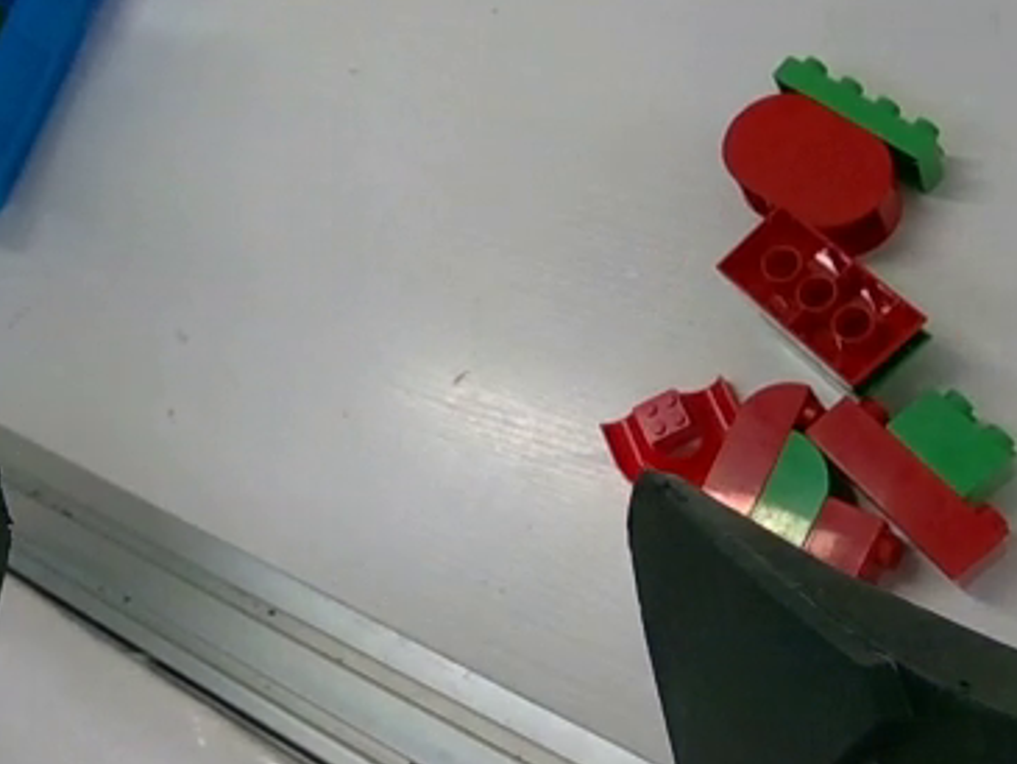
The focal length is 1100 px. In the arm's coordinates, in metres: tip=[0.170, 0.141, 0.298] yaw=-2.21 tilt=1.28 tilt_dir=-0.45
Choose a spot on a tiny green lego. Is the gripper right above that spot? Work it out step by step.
Tiny green lego: pixel (918, 151)
Where the gripper would land: (781, 653)
Gap right in the picture ~ 0.072 m
Gap up in the picture ~ 0.158 m
Picture right, in the arm's axes = (cos(yaw), sin(yaw)) = (cos(-2.21), sin(-2.21)) = (-0.597, -0.803)
Picture up, in the arm's axes = (-sin(yaw), cos(yaw)) = (0.803, -0.597)
Move = gap right * picture right + gap up * picture up = 0.072 * (-0.597, -0.803) + 0.158 * (0.803, -0.597) = (0.084, -0.152) m
New position = tip + move = (0.170, 0.141) + (0.084, -0.152) = (0.254, -0.011) m
Length of the move = sqrt(0.084**2 + (-0.152)**2) = 0.174 m
Lined up (within 0.02 m)? 0.174 >= 0.02, so no
